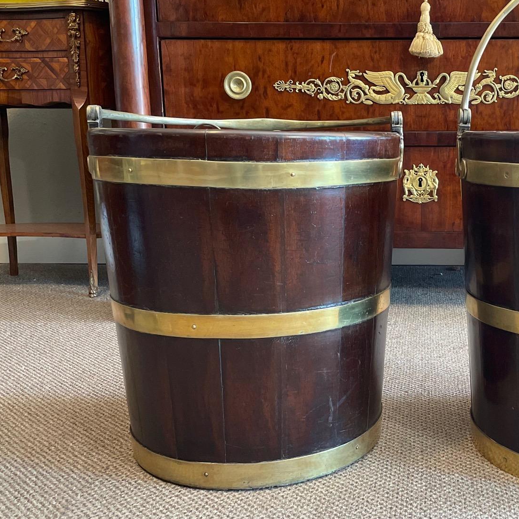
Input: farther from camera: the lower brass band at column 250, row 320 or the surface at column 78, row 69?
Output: the surface at column 78, row 69
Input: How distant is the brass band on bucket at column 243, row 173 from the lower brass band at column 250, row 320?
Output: ~17 centimeters
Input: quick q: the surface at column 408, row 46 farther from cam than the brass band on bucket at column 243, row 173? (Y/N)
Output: Y
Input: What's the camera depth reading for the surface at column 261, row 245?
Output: ~110 centimeters
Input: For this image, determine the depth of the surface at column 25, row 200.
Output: ~251 centimeters
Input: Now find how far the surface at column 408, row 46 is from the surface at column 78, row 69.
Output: ~67 centimeters
